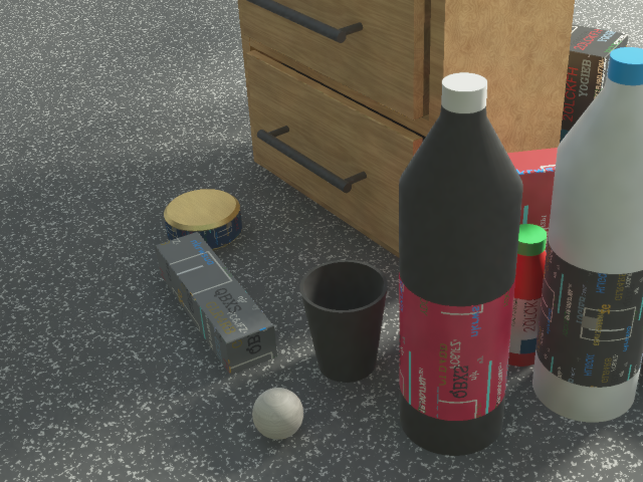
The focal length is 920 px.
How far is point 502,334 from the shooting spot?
2.285ft

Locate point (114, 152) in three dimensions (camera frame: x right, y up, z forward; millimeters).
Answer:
(-274, 118, 1219)

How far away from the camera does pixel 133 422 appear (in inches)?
31.53

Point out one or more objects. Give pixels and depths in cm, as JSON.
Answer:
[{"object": "bottle", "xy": [457, 276], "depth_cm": 64.9}, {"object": "box", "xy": [216, 303], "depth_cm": 87.1}]

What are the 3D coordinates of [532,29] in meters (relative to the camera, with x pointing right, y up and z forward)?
(0.199, 0.199, 0.861)

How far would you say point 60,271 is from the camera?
99.6 centimetres

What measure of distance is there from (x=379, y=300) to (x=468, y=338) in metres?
0.119

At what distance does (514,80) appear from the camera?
2.877 ft

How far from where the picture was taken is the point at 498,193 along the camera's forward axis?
0.624m

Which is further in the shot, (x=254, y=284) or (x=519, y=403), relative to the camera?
(x=254, y=284)

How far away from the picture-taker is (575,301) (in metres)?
0.713

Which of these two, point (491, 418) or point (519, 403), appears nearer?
point (491, 418)

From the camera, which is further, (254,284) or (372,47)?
(254,284)

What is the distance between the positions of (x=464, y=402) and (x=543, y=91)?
1.160 ft

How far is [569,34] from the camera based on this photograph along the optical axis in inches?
35.30

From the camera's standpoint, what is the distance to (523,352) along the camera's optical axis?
32.50 inches

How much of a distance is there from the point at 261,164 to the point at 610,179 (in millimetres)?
593

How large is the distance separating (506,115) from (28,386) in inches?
20.43
